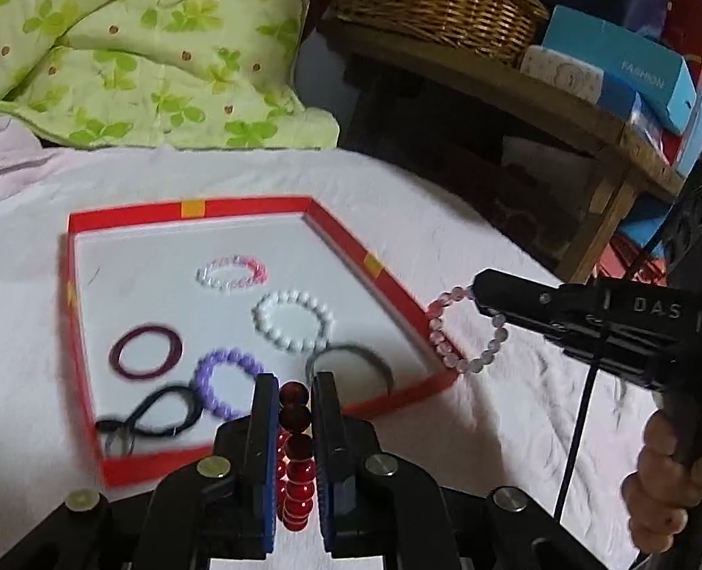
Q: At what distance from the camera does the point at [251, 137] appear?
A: 66.2 cm
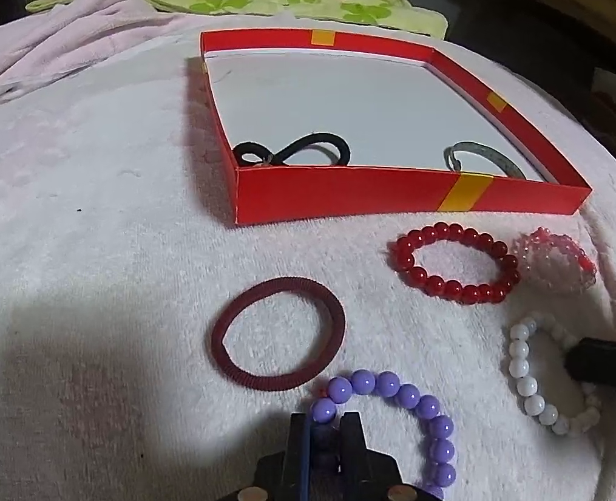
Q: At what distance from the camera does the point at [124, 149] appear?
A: 21.8 cm
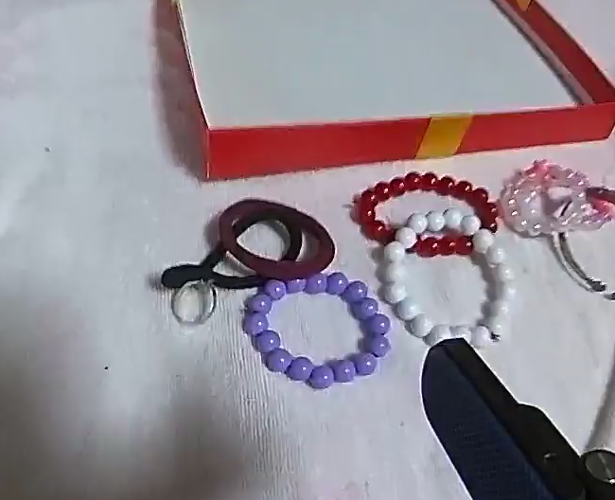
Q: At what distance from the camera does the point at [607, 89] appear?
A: 33.2 cm
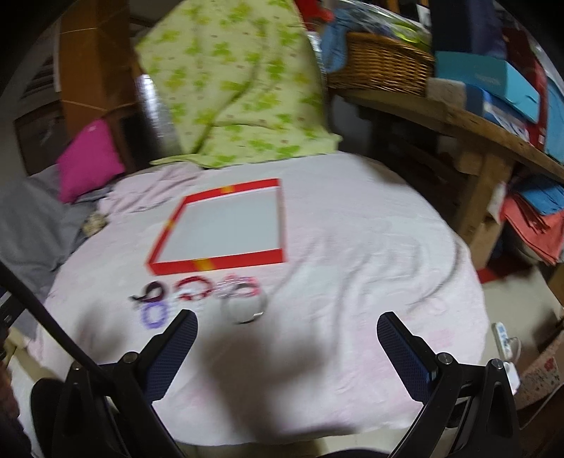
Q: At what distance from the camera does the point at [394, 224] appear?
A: 39.9 cm
